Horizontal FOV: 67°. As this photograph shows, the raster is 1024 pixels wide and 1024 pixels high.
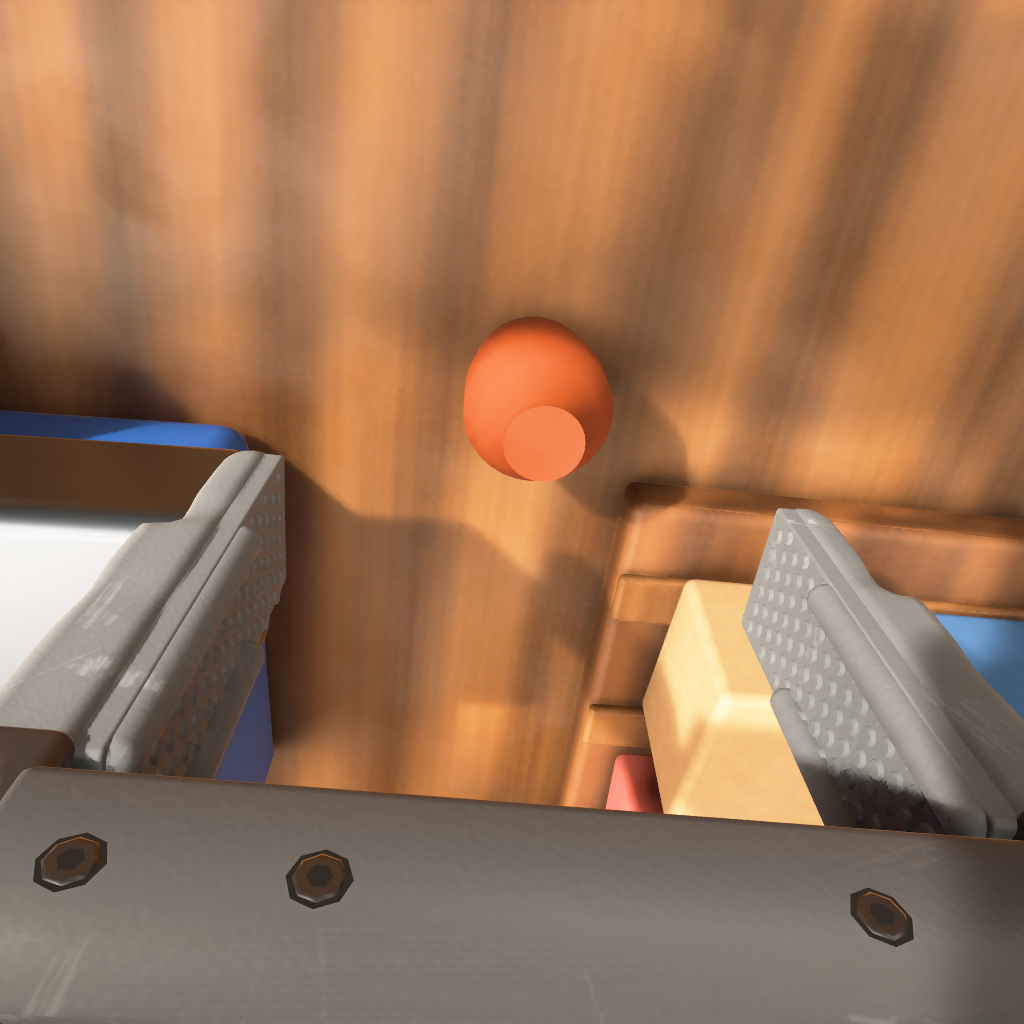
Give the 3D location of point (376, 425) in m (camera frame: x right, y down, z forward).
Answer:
(-0.038, -0.024, 0.219)

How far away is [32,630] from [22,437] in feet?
0.136

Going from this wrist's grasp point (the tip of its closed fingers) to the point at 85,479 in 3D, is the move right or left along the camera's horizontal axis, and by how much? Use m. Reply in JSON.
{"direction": "left", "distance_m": 0.084}

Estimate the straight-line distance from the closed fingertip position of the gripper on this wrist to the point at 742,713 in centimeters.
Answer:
7.4

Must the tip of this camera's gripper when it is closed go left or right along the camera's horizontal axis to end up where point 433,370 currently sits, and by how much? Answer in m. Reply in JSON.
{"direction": "left", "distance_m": 0.024}

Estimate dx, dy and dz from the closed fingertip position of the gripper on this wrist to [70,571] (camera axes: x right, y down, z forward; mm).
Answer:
(-84, 5, -11)

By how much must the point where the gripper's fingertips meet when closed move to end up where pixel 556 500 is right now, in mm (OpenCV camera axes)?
(10, -10, 80)

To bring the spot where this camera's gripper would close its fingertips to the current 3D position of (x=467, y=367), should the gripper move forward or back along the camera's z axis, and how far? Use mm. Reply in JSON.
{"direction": "forward", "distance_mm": 59}

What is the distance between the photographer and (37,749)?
0.245 ft

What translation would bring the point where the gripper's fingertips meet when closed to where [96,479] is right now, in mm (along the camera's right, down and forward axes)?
(-82, -12, -6)

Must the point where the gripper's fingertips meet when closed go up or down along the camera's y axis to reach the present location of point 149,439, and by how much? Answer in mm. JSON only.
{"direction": "up", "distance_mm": 25}

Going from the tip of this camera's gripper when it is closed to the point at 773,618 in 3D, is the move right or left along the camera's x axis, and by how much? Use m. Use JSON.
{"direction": "right", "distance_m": 0.046}

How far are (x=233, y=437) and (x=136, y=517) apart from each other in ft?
0.238

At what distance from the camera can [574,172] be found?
0.189 m

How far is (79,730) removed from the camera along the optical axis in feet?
0.261

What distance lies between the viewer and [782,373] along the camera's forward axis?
0.216 meters

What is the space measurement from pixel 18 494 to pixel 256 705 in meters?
0.118

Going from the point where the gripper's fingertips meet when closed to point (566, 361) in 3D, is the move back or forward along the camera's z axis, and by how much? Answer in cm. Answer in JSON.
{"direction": "forward", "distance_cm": 2.2}

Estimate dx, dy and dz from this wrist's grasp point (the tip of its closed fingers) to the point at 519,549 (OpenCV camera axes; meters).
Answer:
(-0.001, 0.005, 0.088)

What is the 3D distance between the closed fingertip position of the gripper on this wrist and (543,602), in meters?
0.101
